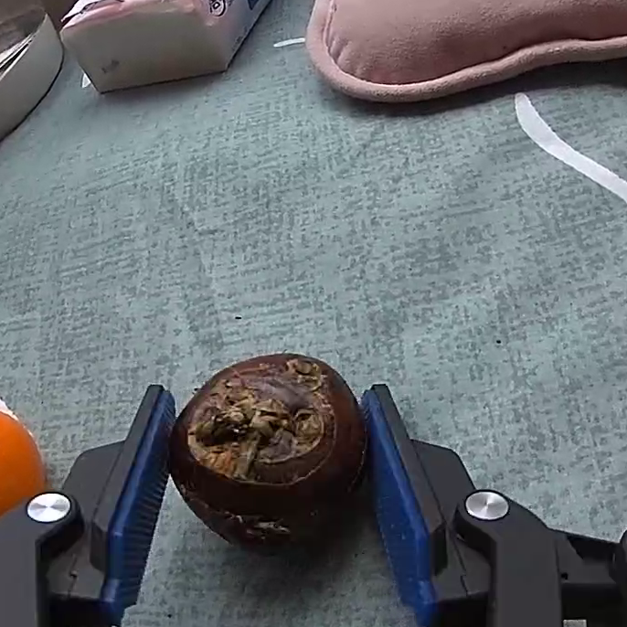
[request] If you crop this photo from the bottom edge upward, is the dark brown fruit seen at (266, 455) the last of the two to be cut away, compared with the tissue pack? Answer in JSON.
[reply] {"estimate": "no"}
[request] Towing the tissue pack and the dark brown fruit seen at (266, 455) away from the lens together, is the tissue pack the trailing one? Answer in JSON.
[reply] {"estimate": "no"}
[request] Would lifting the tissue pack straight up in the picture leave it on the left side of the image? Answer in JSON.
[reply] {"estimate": "yes"}
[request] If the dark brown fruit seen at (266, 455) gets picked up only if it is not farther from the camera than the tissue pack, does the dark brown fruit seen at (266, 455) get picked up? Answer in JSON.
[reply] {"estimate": "yes"}
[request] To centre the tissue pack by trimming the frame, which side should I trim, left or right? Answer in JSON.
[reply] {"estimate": "right"}
